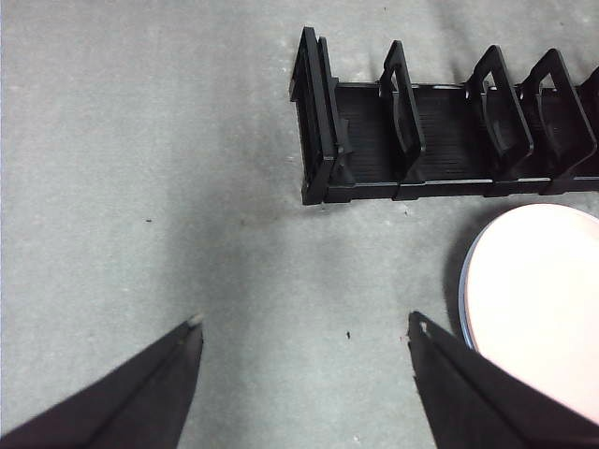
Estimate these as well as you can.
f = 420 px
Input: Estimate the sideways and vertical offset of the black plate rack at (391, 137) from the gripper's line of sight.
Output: Right by 3.1 in and up by 0.3 in.
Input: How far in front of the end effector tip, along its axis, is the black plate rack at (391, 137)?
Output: 11.7 in.
